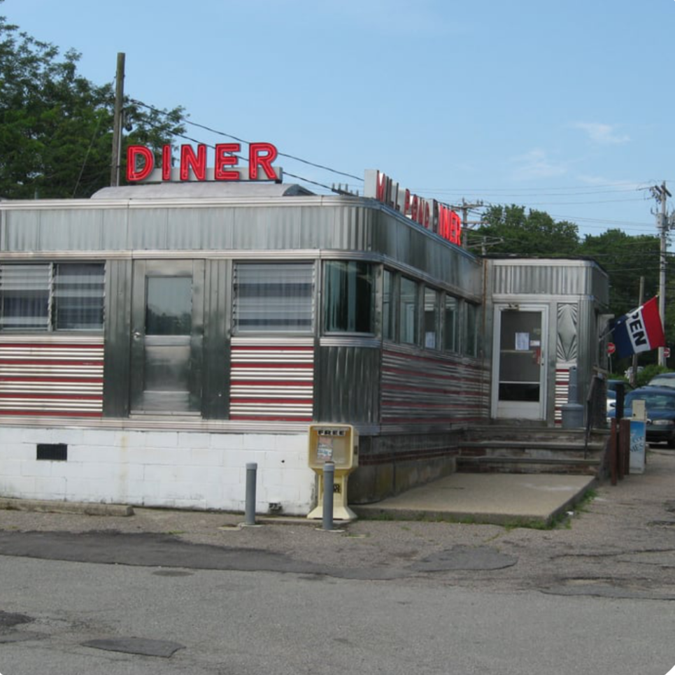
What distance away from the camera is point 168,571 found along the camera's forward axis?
10996 millimetres

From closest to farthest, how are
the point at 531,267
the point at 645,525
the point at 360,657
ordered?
the point at 360,657 < the point at 645,525 < the point at 531,267

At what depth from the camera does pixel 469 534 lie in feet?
43.7

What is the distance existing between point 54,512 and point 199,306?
3.27 meters

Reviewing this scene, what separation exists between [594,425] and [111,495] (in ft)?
32.1

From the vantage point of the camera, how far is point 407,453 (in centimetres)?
1651

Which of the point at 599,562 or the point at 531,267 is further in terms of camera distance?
the point at 531,267

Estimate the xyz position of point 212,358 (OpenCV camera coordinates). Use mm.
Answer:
(-1634, 275, 15004)

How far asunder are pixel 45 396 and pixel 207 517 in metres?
2.93

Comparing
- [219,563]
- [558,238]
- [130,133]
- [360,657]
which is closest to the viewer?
[360,657]

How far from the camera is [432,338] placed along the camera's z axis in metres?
17.8

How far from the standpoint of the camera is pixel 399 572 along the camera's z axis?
11128 millimetres

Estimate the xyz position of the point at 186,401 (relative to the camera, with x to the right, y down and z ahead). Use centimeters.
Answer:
(-200, 85, 1514)

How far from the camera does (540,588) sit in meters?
10.3

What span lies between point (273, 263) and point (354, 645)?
304 inches

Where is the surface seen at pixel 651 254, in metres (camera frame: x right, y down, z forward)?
(19.39, -5.14, 70.67)

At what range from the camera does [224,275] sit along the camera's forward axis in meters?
15.0

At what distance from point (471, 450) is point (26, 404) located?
24.7 feet

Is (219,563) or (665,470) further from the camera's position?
(665,470)

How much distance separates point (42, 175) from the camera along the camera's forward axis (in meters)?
39.2

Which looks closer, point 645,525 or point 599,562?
point 599,562

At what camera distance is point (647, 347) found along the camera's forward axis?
23179mm

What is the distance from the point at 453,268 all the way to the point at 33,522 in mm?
8113
